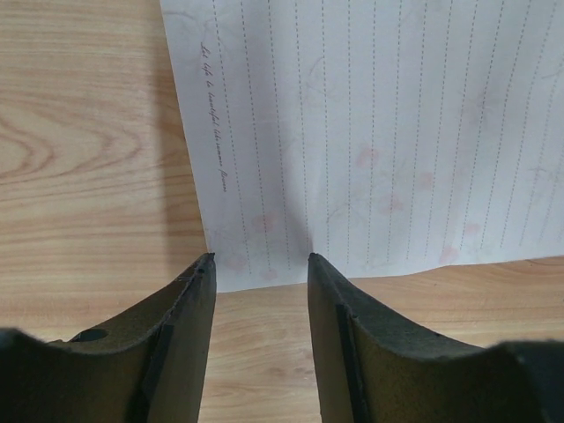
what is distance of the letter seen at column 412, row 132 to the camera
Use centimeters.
~13.6 cm
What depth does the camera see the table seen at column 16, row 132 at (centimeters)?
~11.8 cm
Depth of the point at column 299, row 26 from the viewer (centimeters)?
~11.6 cm
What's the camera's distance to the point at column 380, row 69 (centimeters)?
~12.4 cm
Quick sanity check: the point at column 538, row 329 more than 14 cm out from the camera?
yes
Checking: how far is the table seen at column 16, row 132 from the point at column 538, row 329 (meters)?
~0.240 m
